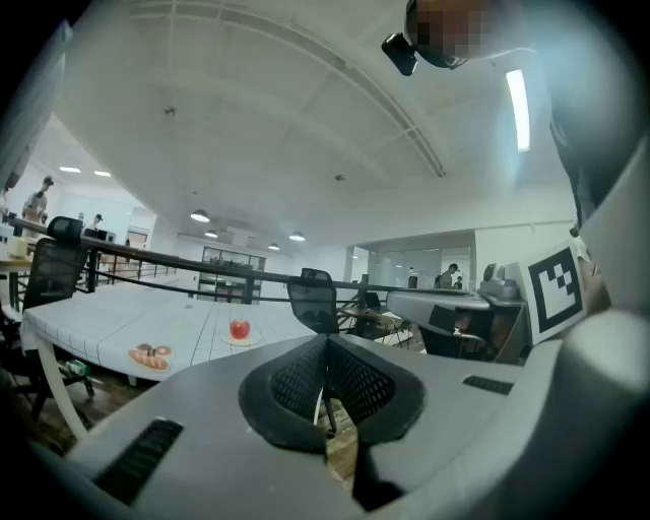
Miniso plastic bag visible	No
